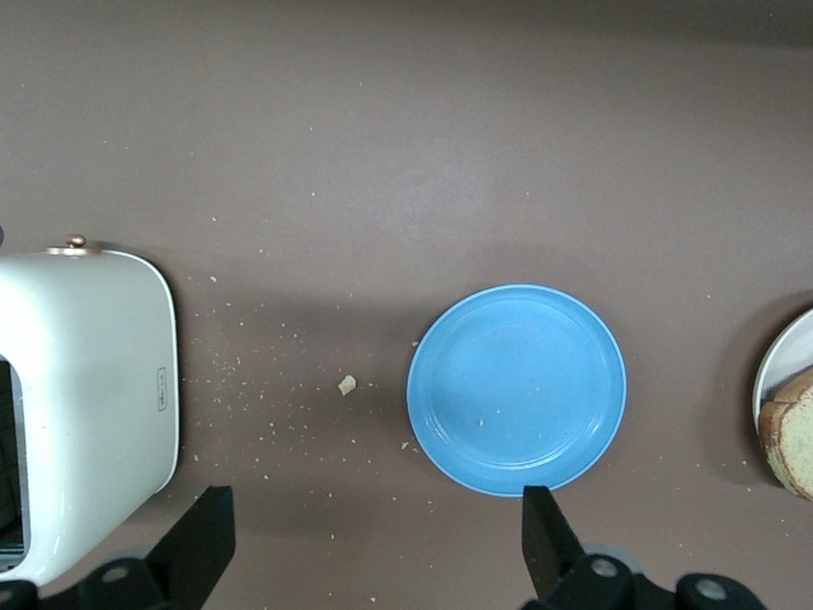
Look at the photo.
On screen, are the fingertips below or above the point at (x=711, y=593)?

above

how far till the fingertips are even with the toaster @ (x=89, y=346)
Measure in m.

0.17 m

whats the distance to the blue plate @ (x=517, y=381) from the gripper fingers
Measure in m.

0.32 m

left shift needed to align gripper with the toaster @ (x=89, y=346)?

yes

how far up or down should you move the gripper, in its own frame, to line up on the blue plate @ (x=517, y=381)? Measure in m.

0.03 m down

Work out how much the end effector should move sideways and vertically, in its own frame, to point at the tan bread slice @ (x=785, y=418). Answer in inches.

13 in to the right, 2 in down

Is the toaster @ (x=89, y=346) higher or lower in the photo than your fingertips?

higher

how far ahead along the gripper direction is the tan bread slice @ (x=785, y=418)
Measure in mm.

262 mm

